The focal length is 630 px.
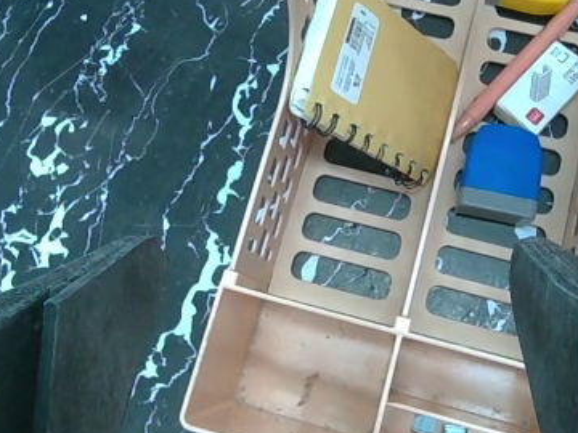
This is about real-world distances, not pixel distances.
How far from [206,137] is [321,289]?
0.12 meters

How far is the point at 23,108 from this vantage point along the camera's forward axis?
1.388 ft

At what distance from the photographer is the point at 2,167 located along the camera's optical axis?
417 millimetres

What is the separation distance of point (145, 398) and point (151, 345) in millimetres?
29

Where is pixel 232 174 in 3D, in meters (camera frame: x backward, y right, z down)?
(-0.392, -0.034, -0.026)

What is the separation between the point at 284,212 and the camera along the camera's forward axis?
363mm

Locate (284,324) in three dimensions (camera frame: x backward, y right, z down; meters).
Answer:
(-0.366, -0.002, 0.061)

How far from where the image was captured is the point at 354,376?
14.00 inches

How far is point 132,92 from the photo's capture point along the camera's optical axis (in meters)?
0.41

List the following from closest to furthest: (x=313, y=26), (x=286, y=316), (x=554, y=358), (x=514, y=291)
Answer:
(x=554, y=358) < (x=514, y=291) < (x=313, y=26) < (x=286, y=316)

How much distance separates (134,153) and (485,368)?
246 mm

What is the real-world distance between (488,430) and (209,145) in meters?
0.23

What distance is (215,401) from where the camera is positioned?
1.064 feet

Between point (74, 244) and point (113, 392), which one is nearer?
point (113, 392)

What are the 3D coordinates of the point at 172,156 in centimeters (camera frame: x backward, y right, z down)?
(-40.1, -7.1, -3.8)

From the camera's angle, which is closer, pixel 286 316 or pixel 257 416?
pixel 257 416

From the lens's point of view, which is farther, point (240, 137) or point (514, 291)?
point (240, 137)

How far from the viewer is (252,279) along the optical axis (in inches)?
12.91

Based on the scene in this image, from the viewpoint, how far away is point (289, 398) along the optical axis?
36.0 centimetres

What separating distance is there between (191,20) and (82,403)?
34.1 centimetres

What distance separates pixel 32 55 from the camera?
0.43 metres

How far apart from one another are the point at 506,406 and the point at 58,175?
299mm

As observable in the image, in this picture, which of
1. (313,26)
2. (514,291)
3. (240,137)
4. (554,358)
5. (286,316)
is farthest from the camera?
(240,137)
